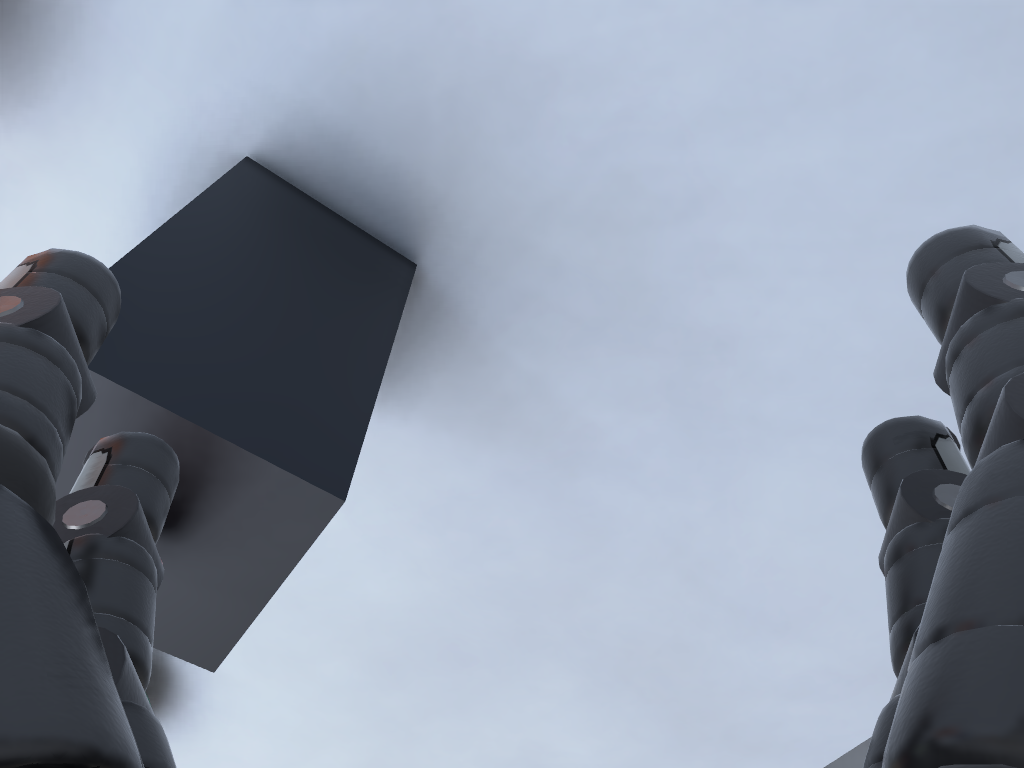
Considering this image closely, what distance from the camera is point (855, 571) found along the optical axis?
0.468m

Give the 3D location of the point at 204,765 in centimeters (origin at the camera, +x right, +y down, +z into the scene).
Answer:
(-23.5, 29.1, 57.5)

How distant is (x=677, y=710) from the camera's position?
53.8cm

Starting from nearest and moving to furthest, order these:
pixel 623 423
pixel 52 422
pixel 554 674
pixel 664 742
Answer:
pixel 52 422 → pixel 623 423 → pixel 554 674 → pixel 664 742

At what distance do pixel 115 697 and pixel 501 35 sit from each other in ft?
1.012

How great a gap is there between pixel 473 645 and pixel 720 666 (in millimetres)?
169

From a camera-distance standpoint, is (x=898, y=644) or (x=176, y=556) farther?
(x=176, y=556)

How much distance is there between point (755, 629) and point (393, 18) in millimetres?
418

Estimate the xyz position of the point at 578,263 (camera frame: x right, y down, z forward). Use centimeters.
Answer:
(3.2, -5.8, 36.5)

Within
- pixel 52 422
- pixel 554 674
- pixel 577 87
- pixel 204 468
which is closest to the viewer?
pixel 52 422

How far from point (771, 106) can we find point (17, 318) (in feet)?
1.016

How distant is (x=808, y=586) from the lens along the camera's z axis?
1.556 ft

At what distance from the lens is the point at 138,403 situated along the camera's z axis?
19.6 cm

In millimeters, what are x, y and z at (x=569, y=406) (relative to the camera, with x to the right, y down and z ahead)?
(31, 12, 407)

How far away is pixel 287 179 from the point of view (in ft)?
1.130

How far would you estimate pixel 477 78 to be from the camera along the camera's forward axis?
1.056 ft

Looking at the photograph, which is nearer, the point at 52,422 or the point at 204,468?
the point at 52,422

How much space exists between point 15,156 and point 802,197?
1.177 ft

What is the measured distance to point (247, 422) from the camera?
0.695ft

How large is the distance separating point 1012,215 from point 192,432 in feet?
1.195

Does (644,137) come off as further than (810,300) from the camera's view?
No

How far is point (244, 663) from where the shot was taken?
1.689ft

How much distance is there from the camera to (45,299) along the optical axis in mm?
105
